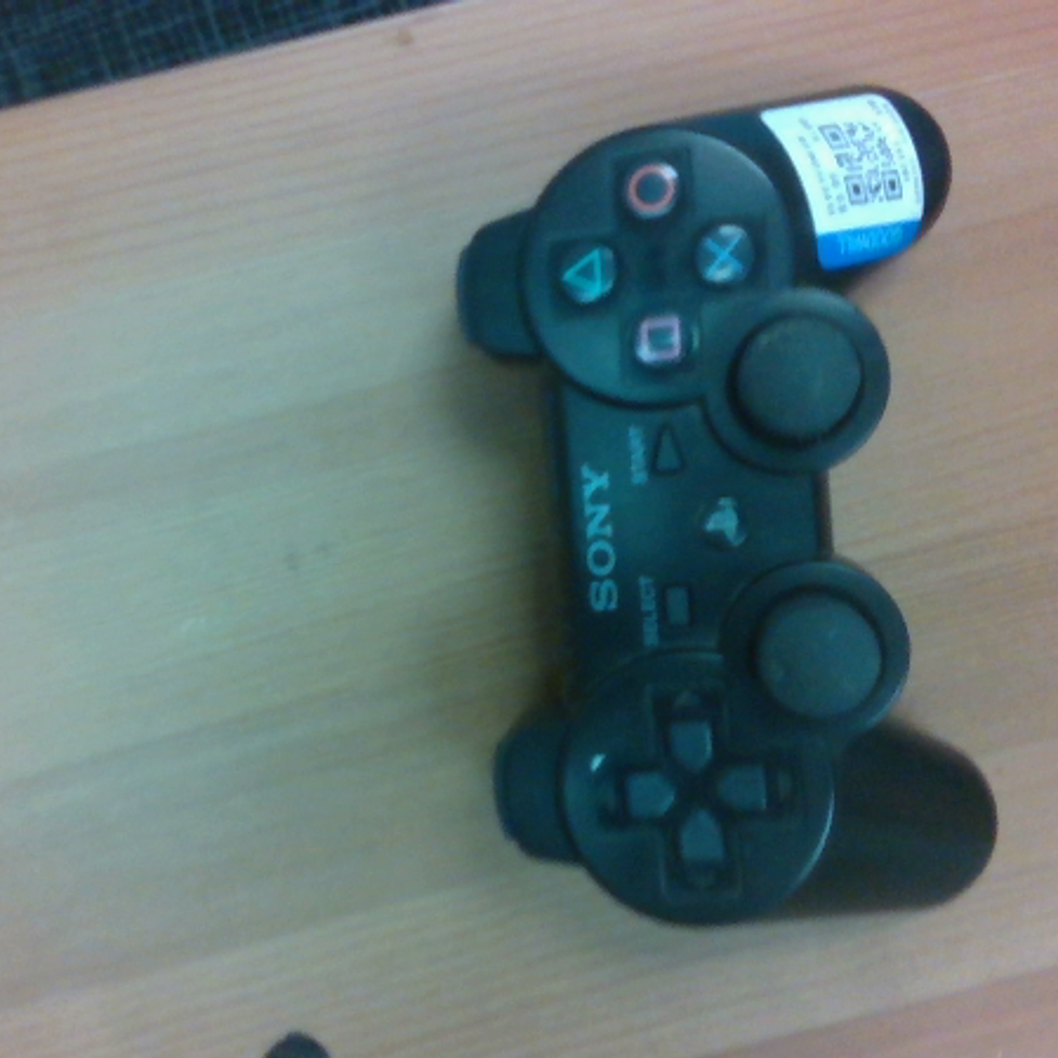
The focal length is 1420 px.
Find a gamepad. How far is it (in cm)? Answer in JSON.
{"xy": [722, 766], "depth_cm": 23.7}
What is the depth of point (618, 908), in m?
0.282
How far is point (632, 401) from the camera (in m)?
0.243
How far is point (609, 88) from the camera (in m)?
0.284
